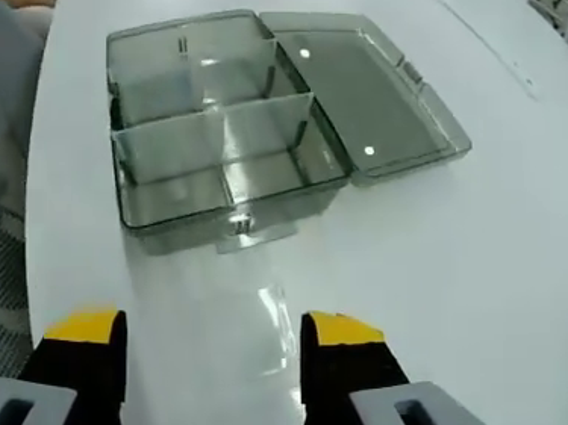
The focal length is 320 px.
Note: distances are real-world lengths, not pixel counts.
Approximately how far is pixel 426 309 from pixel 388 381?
134 mm

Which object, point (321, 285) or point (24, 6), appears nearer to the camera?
point (321, 285)

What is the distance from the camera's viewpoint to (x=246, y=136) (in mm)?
188

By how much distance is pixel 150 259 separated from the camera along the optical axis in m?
0.17

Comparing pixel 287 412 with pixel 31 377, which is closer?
pixel 31 377

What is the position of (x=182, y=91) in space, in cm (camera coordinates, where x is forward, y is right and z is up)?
(22.7, -7.7, 9.4)

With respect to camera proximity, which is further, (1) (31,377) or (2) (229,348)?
(2) (229,348)

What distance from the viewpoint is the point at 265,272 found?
0.593 ft

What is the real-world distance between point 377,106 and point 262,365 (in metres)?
0.18

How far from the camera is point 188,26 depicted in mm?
204

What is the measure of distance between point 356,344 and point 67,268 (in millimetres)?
164

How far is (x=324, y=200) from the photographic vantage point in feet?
0.59

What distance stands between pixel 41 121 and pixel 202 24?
0.507 feet

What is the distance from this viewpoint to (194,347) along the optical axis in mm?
156

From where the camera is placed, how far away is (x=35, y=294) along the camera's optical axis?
145mm

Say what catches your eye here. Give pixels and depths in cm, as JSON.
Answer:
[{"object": "box", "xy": [221, 127], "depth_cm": 16.9}]

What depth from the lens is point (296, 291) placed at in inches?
7.05

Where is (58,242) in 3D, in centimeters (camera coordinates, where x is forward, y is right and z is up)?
(16.2, -13.7, -2.3)
